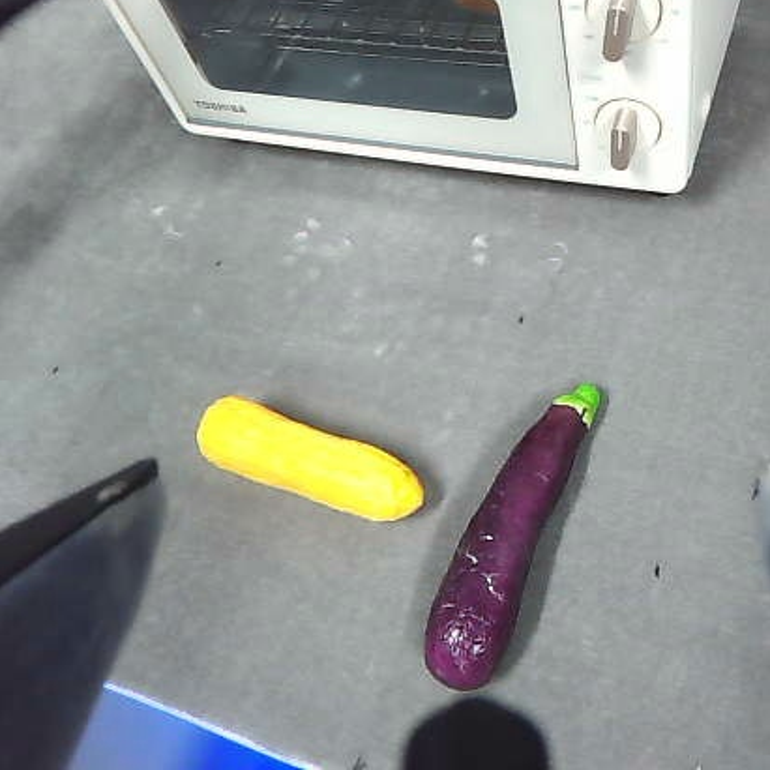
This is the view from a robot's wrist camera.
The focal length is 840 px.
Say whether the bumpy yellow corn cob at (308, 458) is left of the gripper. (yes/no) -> yes
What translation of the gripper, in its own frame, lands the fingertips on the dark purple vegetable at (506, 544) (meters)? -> 0.021 meters to the right, 0.164 meters down and 0.206 meters forward
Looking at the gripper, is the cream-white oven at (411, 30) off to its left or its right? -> left
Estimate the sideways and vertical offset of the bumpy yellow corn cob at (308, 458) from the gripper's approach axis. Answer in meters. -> 0.078 meters to the left and 0.150 meters down
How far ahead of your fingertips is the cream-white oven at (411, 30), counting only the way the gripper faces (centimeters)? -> approx. 37.6 centimeters
